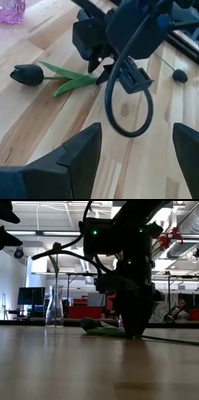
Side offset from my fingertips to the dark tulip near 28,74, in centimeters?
Should be 15.3 centimetres left.
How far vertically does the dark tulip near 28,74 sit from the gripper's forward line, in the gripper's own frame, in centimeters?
Roughly 0.2 centimetres up.
